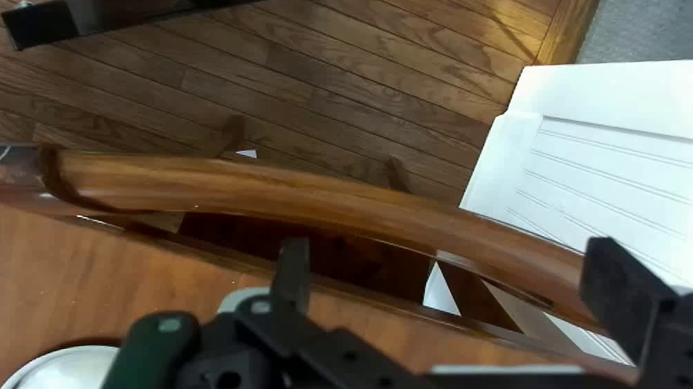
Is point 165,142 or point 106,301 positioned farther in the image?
point 165,142

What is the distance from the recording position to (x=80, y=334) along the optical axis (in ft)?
1.486

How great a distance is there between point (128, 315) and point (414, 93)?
0.914 m

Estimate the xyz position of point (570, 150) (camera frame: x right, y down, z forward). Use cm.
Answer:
(35.4, -6.9, 80.1)

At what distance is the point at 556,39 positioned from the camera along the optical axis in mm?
1214

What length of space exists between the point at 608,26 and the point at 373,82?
0.544m

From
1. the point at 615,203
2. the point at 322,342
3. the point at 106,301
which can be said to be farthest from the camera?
the point at 615,203

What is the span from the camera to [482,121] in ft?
4.085

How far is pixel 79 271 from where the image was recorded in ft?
1.436

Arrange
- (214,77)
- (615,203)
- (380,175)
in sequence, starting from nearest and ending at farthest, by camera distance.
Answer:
(615,203) < (214,77) < (380,175)

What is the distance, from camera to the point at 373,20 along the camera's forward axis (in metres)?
1.172

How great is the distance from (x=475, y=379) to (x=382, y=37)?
1161 millimetres

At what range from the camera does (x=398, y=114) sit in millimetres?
1227

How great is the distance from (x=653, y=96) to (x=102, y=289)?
648mm

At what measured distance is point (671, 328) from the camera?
100 millimetres

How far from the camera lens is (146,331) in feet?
0.344

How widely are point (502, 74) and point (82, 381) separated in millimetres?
1081

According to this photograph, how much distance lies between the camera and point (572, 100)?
0.852 m

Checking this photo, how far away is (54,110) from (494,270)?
3.790 feet

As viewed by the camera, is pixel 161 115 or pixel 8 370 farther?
pixel 161 115

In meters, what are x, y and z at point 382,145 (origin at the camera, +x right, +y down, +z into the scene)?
(0.089, -0.120, 1.240)

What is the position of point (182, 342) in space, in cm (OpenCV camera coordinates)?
(-3.3, 3.0, 10.2)

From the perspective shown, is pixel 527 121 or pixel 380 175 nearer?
pixel 527 121
